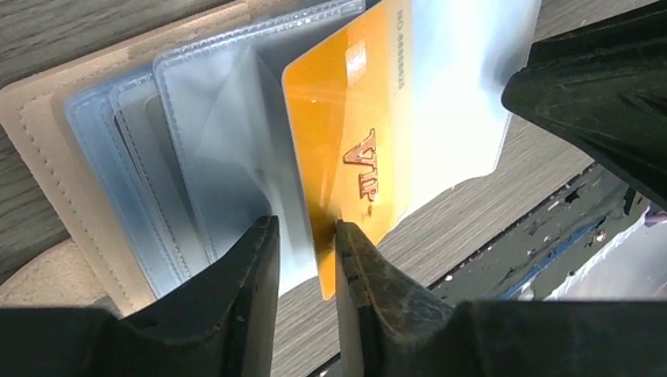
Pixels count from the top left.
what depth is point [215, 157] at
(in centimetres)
13 centimetres.
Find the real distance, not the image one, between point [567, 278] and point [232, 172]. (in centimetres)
32 centimetres.
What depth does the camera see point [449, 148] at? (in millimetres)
188 millimetres.
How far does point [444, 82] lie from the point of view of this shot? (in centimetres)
16 centimetres.
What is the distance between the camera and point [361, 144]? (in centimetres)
15 centimetres.
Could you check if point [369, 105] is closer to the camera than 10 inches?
Yes.
